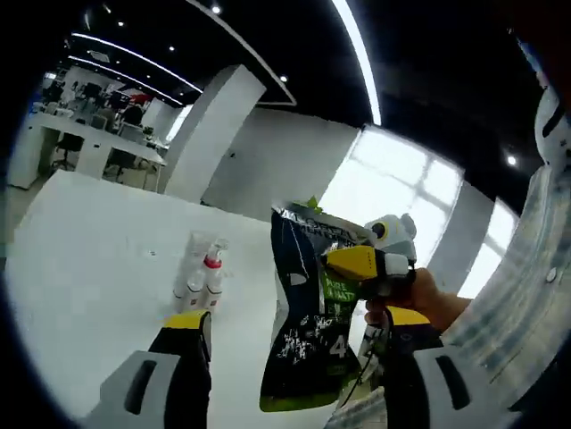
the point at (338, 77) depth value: 1.99 m
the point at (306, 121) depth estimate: 2.92 m
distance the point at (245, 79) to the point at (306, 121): 1.29 m
